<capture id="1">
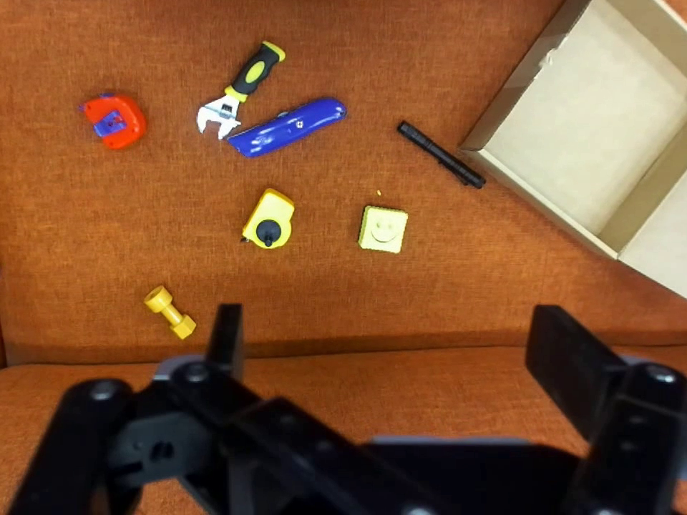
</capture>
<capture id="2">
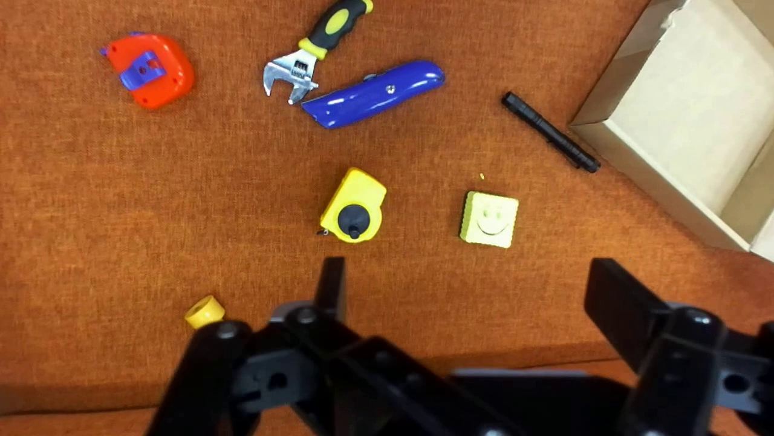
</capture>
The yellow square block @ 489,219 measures 54 mm across.
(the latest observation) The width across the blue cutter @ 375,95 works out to 34 mm.
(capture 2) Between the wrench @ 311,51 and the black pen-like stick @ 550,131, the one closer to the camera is the wrench.
